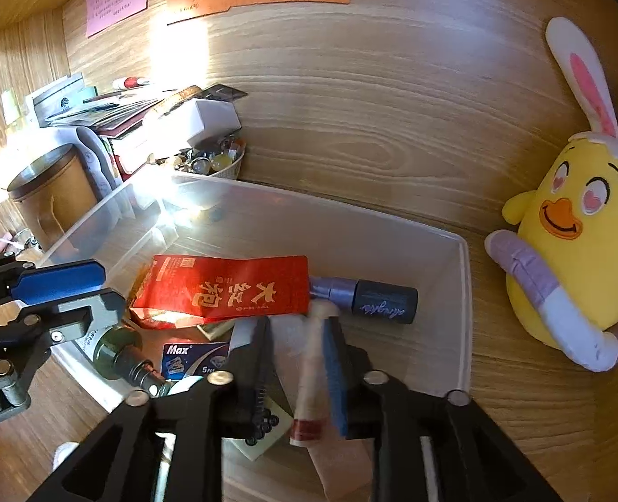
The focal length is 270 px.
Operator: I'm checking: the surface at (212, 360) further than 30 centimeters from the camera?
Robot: No
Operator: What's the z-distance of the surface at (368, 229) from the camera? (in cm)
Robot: 17 centimeters
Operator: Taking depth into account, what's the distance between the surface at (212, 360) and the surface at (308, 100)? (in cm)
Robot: 24 centimeters
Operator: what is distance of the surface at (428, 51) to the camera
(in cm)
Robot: 18 centimeters
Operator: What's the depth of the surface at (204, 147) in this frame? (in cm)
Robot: 25 centimeters
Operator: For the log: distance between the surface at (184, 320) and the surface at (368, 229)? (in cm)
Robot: 13 centimeters
